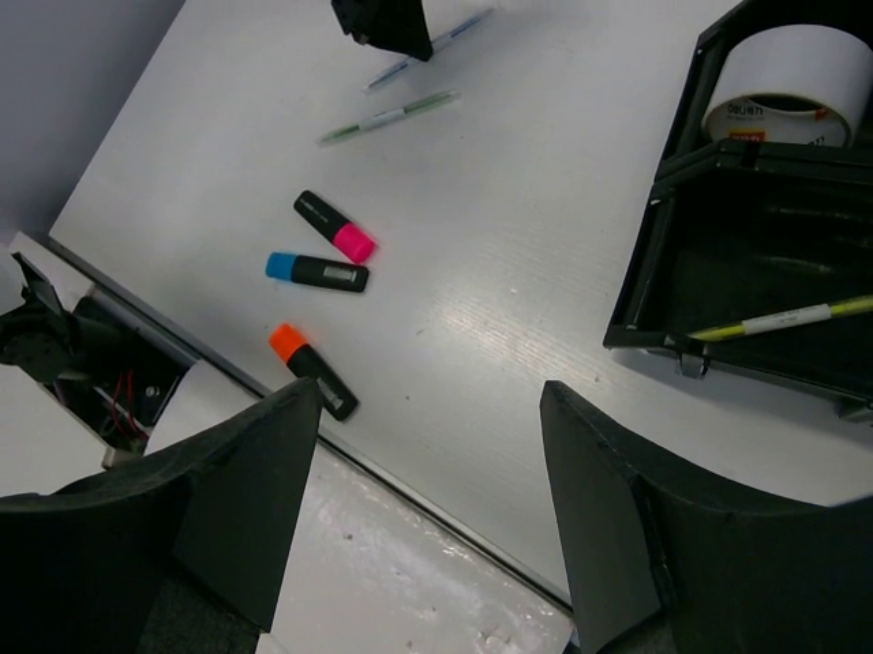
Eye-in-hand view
* **forward distance from the gripper tips along the gripper's axis to the tape roll located at x=780, y=74:** 22.2 cm
* **jaw tips to the black tray located at x=640, y=271 forward along the tool axis:** 17.1 cm
* **lateral correction for the tape roll located at x=780, y=74:** right
* **the yellow pen located at x=778, y=320 approach depth from the gripper tips:** 13.5 cm
